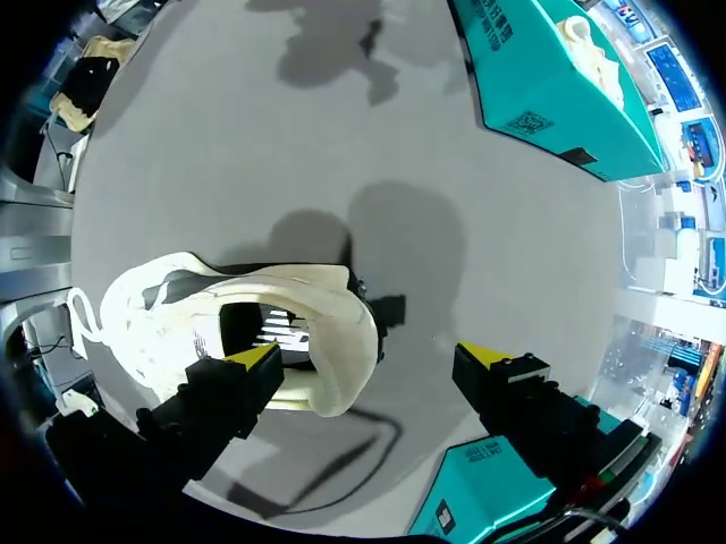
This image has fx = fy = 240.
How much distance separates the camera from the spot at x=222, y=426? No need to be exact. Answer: Around 5 centimeters
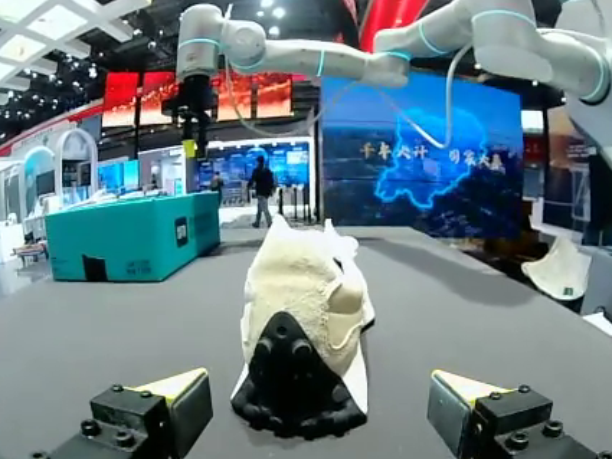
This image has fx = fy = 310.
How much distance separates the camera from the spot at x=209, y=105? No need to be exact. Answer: Around 62 centimeters
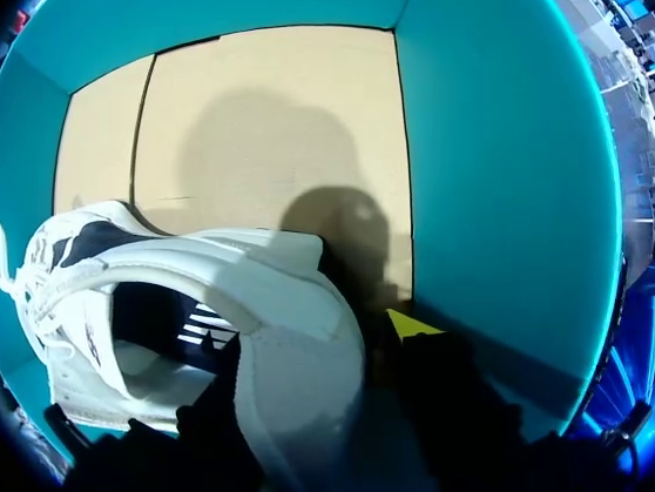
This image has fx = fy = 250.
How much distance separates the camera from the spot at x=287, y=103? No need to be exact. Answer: Around 15 centimeters
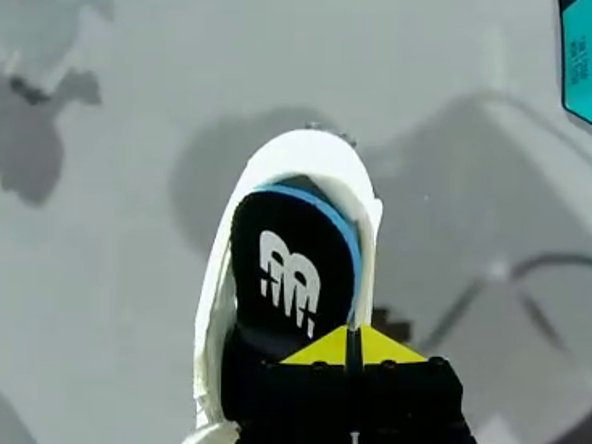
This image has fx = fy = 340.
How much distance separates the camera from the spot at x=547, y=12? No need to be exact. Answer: Around 23 centimeters
